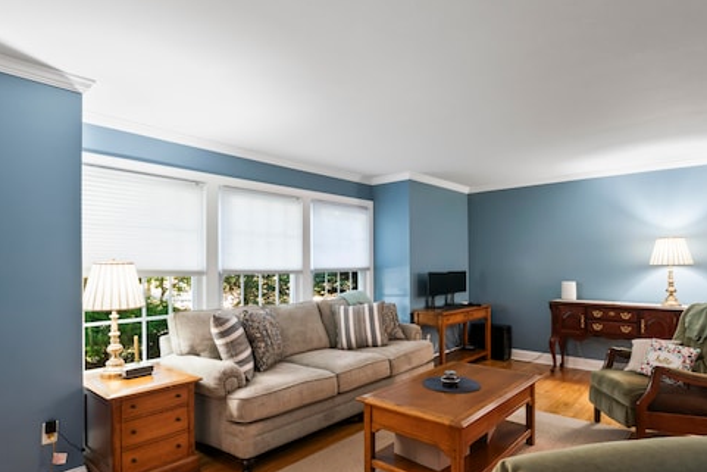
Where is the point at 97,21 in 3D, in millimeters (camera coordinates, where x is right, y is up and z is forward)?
(-1186, 989, 2004)

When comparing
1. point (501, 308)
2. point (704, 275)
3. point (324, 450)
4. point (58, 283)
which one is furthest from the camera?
point (501, 308)

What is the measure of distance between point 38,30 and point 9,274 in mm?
1273

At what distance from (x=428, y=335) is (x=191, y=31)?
4477 mm

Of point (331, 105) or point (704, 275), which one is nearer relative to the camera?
point (331, 105)

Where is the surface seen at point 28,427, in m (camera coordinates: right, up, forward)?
(-1.82, -1.07, 2.28)

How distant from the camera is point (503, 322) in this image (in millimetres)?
5993

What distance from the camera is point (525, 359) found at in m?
5.70

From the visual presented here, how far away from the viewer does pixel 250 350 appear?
10.0 feet

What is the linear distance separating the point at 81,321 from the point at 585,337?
16.5 feet

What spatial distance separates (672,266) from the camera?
469 cm

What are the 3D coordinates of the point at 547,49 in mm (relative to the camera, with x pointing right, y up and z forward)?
(1018, 974, 2284)

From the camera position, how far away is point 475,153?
4415mm

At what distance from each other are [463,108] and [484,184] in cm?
319

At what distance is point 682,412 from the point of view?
2.74m

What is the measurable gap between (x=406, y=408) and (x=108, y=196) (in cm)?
263

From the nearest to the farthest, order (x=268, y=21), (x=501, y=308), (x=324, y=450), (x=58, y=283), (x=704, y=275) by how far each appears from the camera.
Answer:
(x=268, y=21) < (x=58, y=283) < (x=324, y=450) < (x=704, y=275) < (x=501, y=308)

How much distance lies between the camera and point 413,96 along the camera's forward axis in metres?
2.92

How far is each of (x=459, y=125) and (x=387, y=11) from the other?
1745mm

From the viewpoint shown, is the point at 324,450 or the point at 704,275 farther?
the point at 704,275

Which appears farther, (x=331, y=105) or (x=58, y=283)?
(x=331, y=105)

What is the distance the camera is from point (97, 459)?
7.82ft

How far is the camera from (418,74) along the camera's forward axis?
8.48 ft
